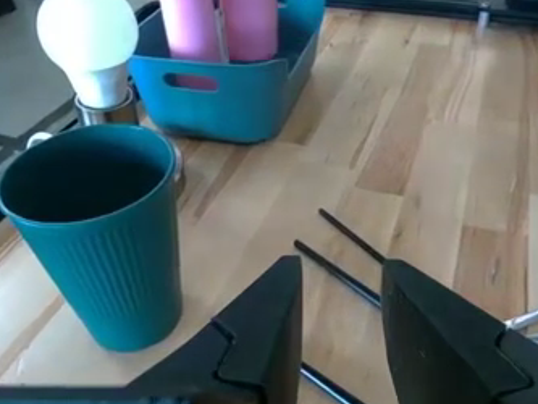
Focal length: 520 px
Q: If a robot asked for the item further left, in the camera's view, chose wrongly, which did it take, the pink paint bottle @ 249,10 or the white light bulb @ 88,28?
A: The pink paint bottle
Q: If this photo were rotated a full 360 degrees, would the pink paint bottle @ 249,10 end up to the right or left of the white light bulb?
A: Right
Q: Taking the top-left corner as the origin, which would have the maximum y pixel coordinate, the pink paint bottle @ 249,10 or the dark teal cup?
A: The dark teal cup
